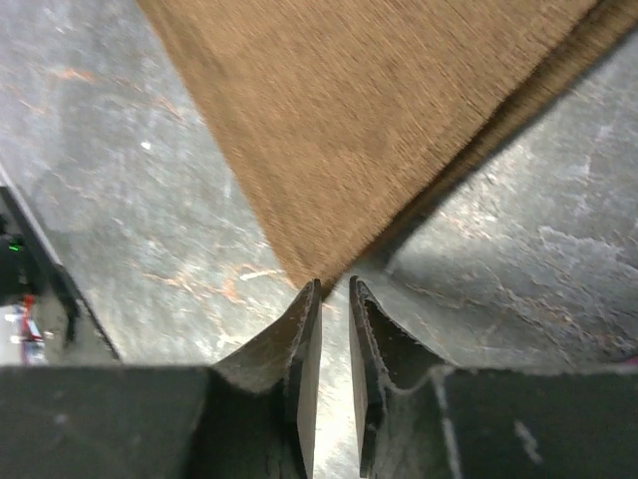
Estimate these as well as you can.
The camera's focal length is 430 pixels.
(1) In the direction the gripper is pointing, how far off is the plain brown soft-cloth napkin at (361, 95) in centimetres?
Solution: About 5.1 centimetres.
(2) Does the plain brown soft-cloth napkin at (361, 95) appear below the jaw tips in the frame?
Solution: No.
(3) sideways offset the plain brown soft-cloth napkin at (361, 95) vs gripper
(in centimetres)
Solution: 0.9 centimetres to the right.
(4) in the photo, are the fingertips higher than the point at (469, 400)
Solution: Yes.
